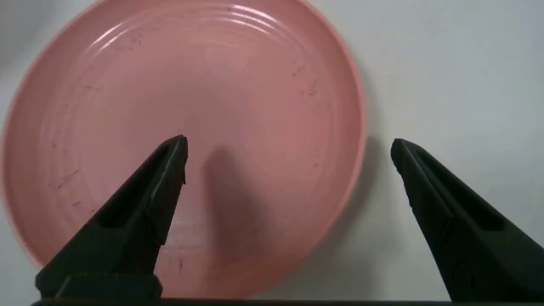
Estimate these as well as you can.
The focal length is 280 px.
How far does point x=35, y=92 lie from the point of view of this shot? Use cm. Around 16 cm
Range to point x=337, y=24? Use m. Around 0.19 m
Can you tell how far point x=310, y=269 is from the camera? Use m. Around 0.14 m
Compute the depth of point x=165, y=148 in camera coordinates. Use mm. Around 109 mm
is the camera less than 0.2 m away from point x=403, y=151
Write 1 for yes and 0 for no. 1
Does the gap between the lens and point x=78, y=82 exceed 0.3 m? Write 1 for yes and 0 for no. 0
